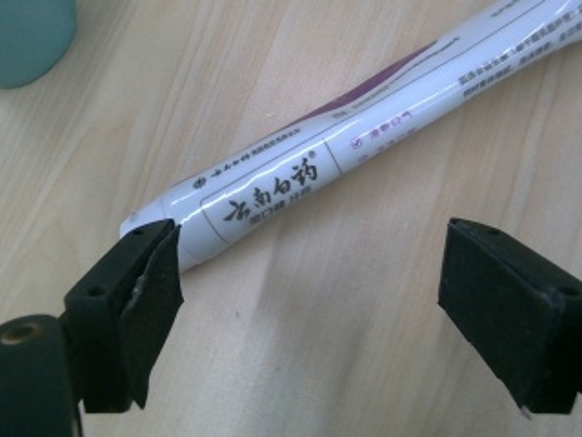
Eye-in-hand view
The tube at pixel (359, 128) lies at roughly 12.2 cm from the camera.
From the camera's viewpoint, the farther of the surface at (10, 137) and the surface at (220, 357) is the surface at (10, 137).
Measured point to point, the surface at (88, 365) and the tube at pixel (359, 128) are 9.5 cm apart.
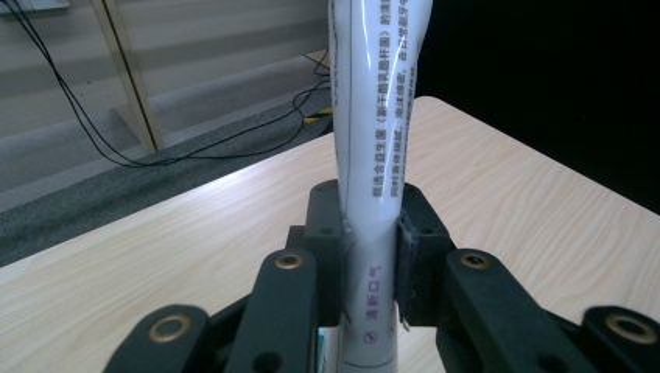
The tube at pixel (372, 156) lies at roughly 8.1 cm from the camera.
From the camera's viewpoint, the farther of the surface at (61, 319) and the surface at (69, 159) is the surface at (69, 159).
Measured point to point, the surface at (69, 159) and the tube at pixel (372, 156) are 174.2 cm apart.
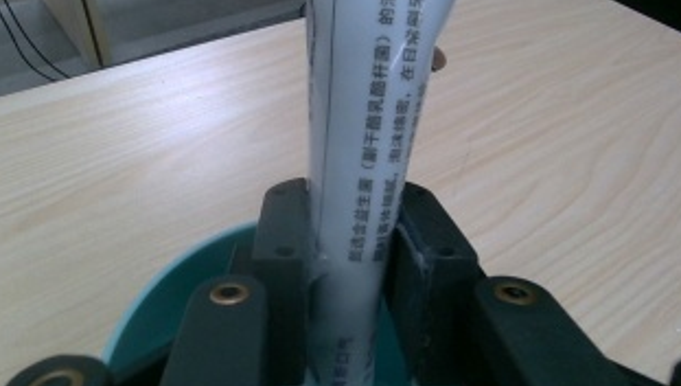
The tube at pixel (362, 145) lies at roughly 8.1 cm from the camera.
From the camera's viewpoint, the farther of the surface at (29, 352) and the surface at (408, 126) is the surface at (29, 352).
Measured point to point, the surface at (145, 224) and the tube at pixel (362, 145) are 18.5 cm apart.
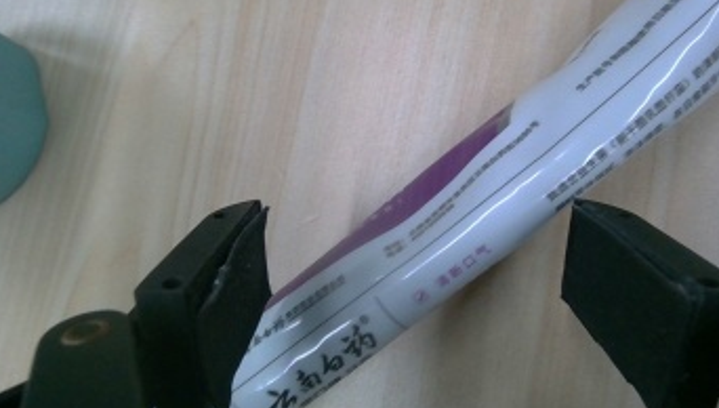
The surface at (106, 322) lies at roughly 6.7 cm from the camera.
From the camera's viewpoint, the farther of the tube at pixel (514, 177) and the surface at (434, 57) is the surface at (434, 57).
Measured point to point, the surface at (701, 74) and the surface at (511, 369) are 8.6 cm apart.
